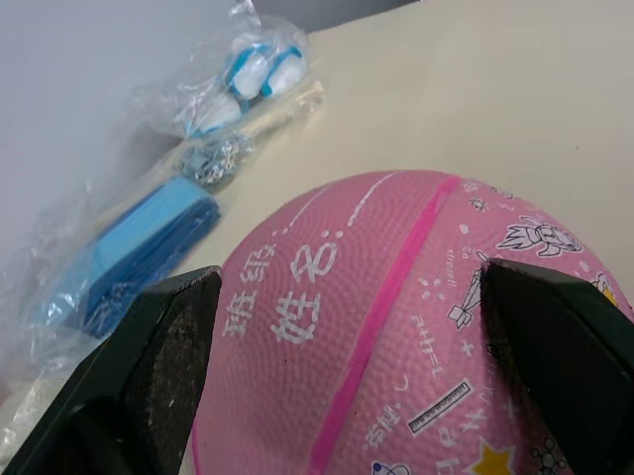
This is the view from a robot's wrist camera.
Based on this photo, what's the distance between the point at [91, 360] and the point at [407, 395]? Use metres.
It's about 0.062 metres.
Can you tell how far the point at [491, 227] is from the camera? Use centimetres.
11.1 centimetres.
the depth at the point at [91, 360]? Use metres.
It's about 0.063 metres away.
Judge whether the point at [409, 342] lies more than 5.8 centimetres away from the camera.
Yep.
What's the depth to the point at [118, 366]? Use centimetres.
I'd say 6.0 centimetres.
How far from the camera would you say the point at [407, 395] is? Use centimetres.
Close to 8.5 centimetres.
